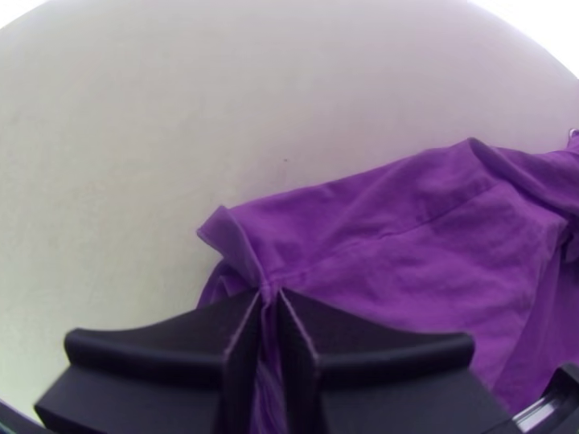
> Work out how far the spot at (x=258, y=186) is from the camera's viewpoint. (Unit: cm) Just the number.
14.8
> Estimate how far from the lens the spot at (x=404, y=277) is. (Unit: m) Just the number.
0.136
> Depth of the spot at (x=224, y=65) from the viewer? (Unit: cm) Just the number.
15.7
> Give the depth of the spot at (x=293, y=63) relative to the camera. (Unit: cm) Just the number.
16.3
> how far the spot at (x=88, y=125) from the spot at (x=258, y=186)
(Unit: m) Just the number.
0.122
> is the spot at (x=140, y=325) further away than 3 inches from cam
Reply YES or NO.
YES
